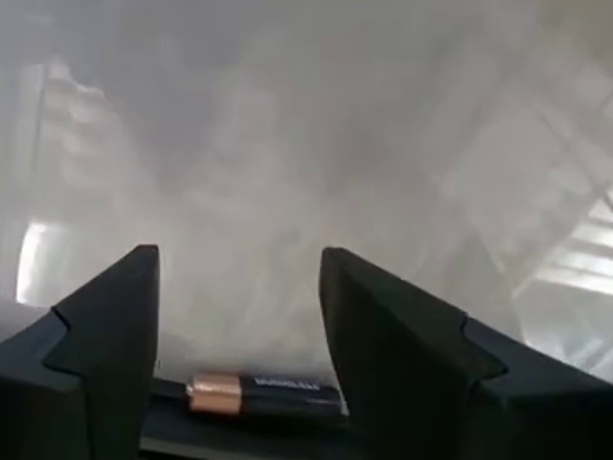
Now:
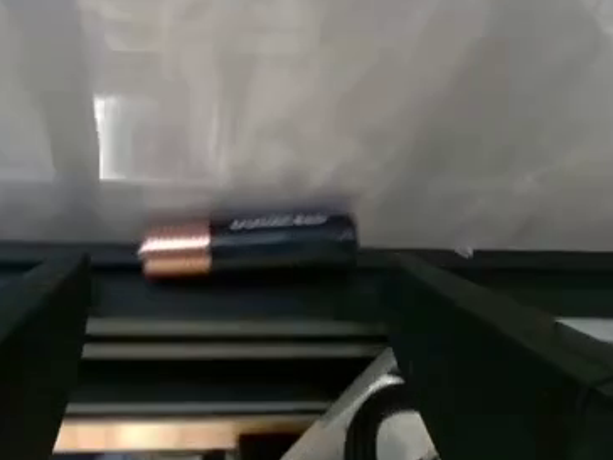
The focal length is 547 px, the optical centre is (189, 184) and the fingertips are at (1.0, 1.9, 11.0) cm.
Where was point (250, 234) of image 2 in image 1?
[271, 389]
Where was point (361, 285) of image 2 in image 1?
[338, 441]
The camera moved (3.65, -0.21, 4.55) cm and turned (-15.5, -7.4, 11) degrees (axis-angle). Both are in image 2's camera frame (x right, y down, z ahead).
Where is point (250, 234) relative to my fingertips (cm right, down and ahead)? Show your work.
Same point in image 1: (271, 389)
Lens distortion: small
With the camera's turn undone = (271, 389) rotated by (15.5, 7.4, -11) degrees = (361, 212)
Disparity in x = 361 − 250 = 111 px
Pixels from centre = 361 − 189 = 172 px
Depth = (focal length × move right − pixels from centre × move ahead) / disparity = (547 × 3.65 − 172 × 4.55) / 111 = (1996.55 − 782.6) / 111 = 1213.95 / 111 = 10.9 cm
Right of the camera = (x − centre x) × depth / focal length = (250 − 189) × 10.9 / 547 = 1.2 cm
Down from the camera = (y − centre y) × depth / focal length = (234 − 184) × 10.9 / 547 = 1.0 cm
Offset = (right, down, depth) − fingertips = (1.2, 1.0, 10.9) − (1.0, 1.9, 11.0) = (0.2, -0.9, -0.1) cm
Between the fingers? yes
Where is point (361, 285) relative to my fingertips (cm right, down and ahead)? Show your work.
Same point in image 1: (338, 441)
Lens distortion: small
With the camera's turn undone = (338, 441) rotated by (15.5, 7.4, -11) degrees = (434, 248)
Disparity in x = 434 − 361 = 73 px
Pixels from centre = 434 − 189 = 245 px
Depth = (focal length × move right − pixels from centre × move ahead) / disparity = (547 × 3.65 − 245 × 4.55) / 73 = (1996.55 − 1114.75) / 73 = 881.8 / 73 = 12.1 cm
Right of the camera = (x − centre x) × depth / focal length = (361 − 189) × 12.1 / 547 = 3.8 cm
Down from the camera = (y − centre y) × depth / focal length = (285 − 184) × 12.1 / 547 = 2.2 cm
Offset = (right, down, depth) − fingertips = (3.8, 2.2, 12.1) − (1.0, 1.9, 11.0) = (2.8, 0.3, 1.1) cm
Between the fingers? maybe
